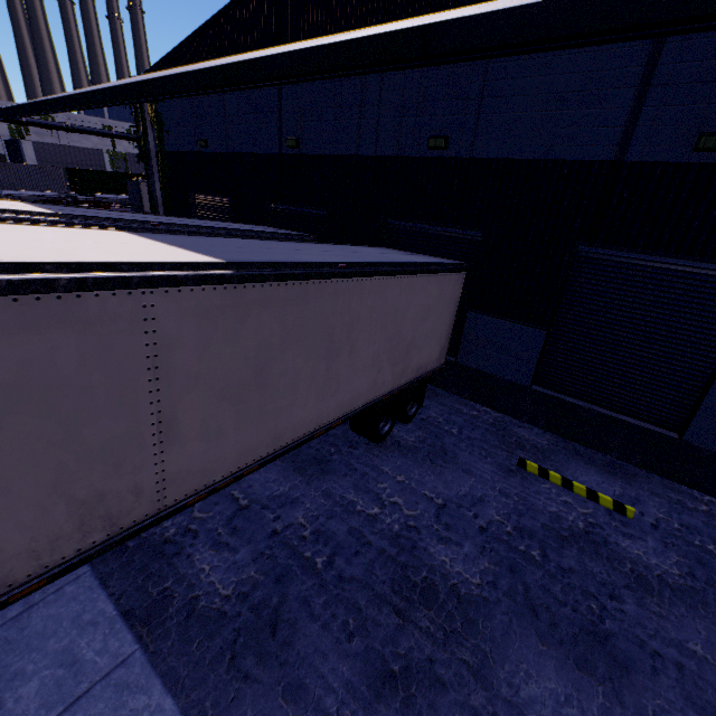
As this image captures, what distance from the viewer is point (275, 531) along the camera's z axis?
18.6ft

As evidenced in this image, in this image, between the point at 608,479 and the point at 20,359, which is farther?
the point at 608,479

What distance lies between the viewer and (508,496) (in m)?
7.10

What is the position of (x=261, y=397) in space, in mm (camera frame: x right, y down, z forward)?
(-1257, 516, 4648)

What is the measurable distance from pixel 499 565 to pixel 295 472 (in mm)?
3828

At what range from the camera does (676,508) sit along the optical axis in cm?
738

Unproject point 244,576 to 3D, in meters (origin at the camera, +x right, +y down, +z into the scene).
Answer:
(-1.56, 3.01, 4.93)

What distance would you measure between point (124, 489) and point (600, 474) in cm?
916

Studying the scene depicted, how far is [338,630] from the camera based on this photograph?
445 cm

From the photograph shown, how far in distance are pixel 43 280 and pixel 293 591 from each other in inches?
179

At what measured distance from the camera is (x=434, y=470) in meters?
7.56

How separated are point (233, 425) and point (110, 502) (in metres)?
1.40

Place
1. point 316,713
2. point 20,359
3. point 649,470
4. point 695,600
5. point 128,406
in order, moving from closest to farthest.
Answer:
1. point 20,359
2. point 128,406
3. point 316,713
4. point 695,600
5. point 649,470

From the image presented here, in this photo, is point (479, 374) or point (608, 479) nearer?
point (608, 479)

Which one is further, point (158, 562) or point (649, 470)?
point (649, 470)

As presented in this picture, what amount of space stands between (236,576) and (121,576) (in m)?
1.48

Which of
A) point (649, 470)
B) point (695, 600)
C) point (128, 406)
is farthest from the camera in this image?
point (649, 470)

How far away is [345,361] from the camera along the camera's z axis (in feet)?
19.5

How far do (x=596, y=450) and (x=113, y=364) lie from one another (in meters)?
9.64

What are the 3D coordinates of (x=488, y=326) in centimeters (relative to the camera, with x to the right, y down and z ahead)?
(333, -82, 916)

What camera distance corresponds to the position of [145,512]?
12.5ft

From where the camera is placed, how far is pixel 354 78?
371 inches

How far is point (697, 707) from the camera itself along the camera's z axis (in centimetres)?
415
